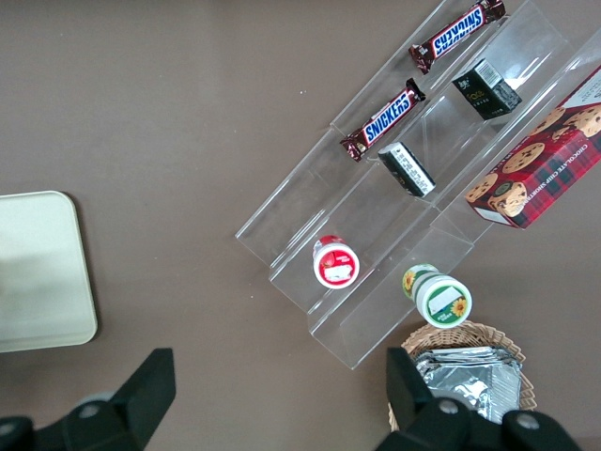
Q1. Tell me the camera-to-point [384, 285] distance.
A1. 51.0 cm.

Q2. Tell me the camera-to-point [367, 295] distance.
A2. 52.5 cm.

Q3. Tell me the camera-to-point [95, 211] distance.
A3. 59.5 cm.

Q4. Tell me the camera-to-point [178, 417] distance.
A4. 64.6 cm.

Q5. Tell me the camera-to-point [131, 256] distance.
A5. 60.9 cm.

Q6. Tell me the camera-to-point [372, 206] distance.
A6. 60.4 cm.

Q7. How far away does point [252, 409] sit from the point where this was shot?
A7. Roughly 65.0 cm from the viewpoint.

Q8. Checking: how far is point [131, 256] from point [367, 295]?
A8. Around 38.3 cm, point to point.

